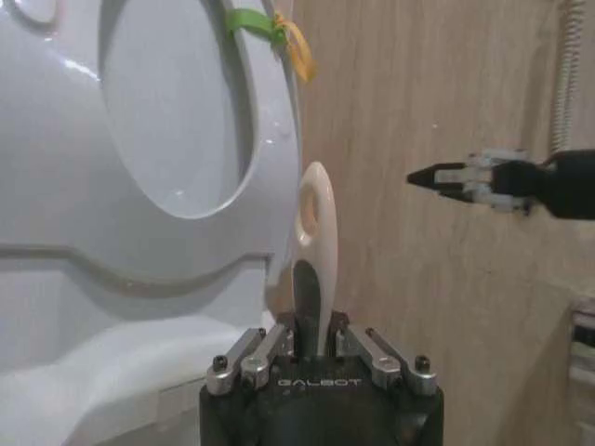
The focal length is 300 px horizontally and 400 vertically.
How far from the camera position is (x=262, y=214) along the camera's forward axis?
0.45m

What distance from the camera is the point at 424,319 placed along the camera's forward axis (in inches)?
25.57

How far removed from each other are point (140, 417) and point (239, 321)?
16.6cm

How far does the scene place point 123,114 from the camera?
1.206 feet

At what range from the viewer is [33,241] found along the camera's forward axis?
10.67 inches

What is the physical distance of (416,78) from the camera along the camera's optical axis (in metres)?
0.69

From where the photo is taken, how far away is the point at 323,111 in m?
0.85

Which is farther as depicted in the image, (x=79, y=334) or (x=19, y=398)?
(x=79, y=334)

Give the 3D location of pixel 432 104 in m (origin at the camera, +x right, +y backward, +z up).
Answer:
(0.291, -0.665, 0.205)

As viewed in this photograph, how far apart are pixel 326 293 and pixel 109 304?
303mm

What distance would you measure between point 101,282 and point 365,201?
0.57m

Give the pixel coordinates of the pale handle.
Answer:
(313, 231)

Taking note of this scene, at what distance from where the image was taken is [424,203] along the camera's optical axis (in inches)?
26.13

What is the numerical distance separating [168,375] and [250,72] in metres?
0.33

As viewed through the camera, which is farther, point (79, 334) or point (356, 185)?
point (356, 185)

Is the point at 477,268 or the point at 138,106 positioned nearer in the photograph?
the point at 138,106

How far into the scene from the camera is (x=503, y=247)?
567 mm

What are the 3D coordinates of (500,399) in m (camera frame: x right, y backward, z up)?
(0.372, -0.560, -0.238)
